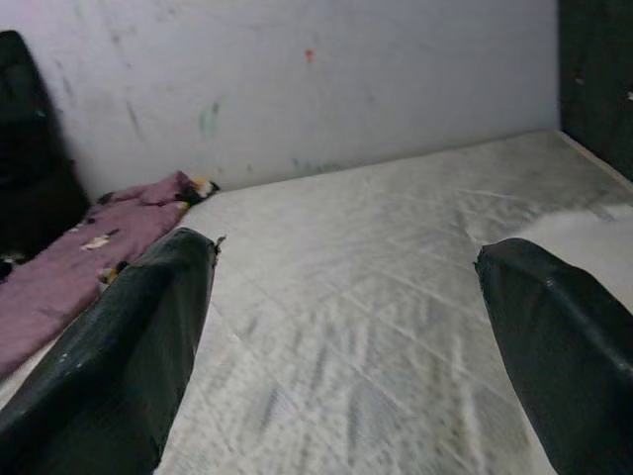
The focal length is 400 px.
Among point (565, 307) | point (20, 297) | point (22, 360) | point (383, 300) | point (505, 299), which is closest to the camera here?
point (565, 307)

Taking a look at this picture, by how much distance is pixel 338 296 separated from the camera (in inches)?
28.84

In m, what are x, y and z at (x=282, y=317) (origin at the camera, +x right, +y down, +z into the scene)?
(-0.062, 0.149, 0.721)

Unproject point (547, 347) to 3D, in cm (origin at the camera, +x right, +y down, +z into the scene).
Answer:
(4.3, 2.1, 7.4)

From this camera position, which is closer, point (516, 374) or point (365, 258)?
point (516, 374)

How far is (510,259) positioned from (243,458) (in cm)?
49.3

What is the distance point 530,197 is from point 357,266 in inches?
16.33

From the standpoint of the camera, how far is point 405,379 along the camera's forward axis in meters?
0.527

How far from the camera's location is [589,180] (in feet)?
2.838

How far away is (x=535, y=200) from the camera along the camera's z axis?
85.5 cm

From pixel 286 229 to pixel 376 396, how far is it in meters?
0.618

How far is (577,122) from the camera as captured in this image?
102.7 centimetres

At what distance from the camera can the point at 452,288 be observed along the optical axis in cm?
67.0

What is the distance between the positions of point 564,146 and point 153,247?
119.4 cm

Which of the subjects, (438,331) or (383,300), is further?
(383,300)

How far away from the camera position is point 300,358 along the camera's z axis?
24.09 inches

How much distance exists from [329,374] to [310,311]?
0.532ft

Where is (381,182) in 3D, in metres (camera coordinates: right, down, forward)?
(0.192, -0.153, 1.195)

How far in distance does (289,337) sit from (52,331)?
0.587m

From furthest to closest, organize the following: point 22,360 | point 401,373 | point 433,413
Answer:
point 22,360 → point 401,373 → point 433,413

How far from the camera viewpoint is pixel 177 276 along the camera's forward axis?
75mm

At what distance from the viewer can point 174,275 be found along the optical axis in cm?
7.4

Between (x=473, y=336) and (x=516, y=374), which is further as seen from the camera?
(x=473, y=336)
